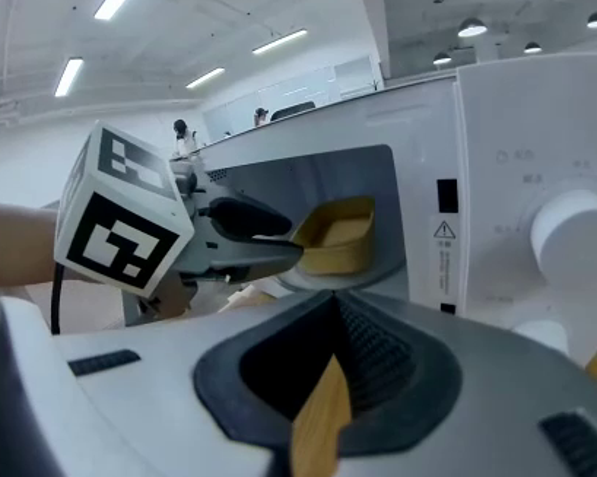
- which farther the surface at (523, 105) vs the surface at (518, 304): The surface at (518, 304)
- which farther the surface at (244, 45) vs the surface at (221, 118): The surface at (221, 118)
- which farther the surface at (155, 60) vs the surface at (247, 69): The surface at (247, 69)
- lens-to-surface at (342, 69) distance: 3.83 m
- line length the surface at (221, 118) to the surface at (155, 60): 2.22 m
